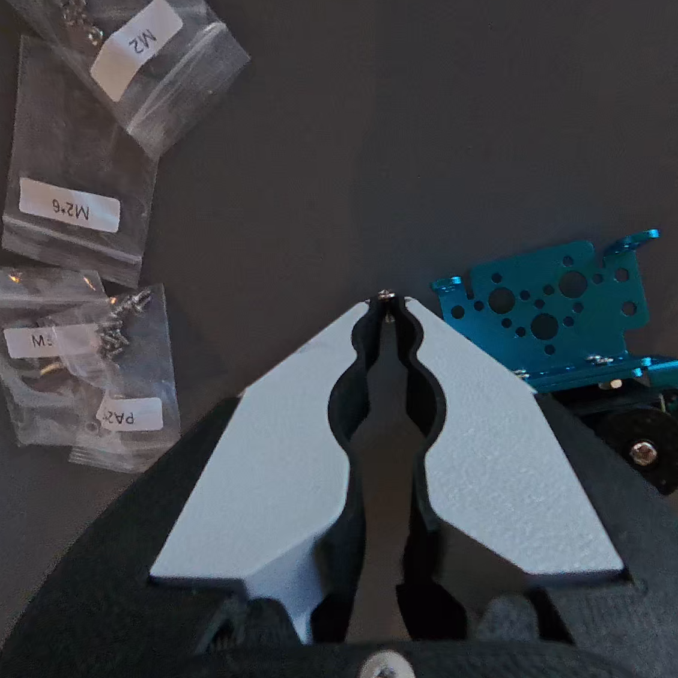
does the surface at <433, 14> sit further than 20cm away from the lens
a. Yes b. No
b
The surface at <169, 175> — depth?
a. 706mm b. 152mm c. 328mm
b
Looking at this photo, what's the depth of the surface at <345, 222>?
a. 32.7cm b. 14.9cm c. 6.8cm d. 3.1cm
b
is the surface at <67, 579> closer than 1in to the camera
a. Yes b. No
b
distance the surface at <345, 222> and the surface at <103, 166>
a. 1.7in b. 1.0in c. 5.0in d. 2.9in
d
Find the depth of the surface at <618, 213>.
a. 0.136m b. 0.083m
a
